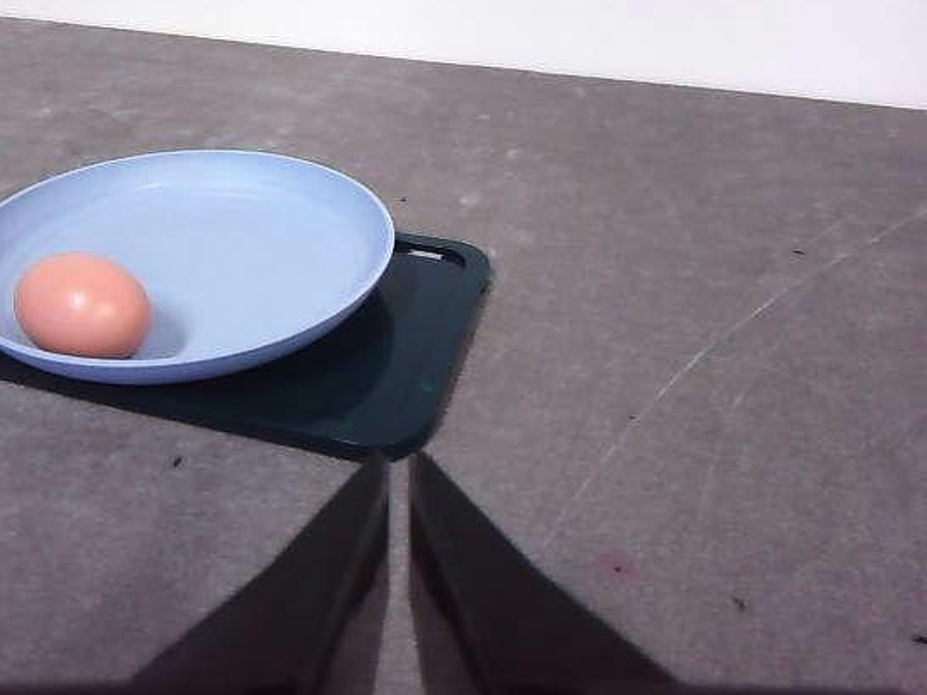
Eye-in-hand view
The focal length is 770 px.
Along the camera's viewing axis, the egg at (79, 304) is 0.296 metres out.
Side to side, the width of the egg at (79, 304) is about 0.052 metres.
